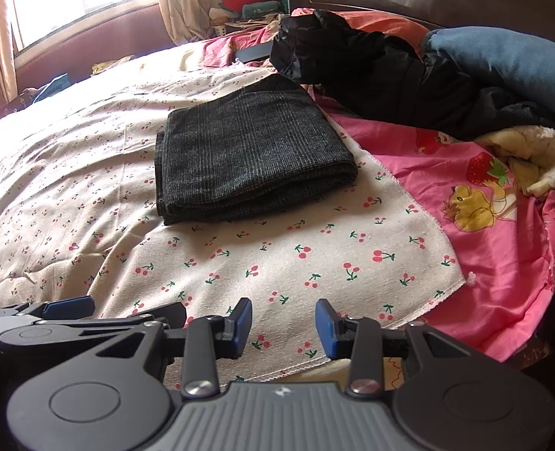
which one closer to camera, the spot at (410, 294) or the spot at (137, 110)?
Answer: the spot at (410, 294)
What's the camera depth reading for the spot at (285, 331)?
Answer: 7.8in
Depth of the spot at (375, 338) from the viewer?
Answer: 3.0in
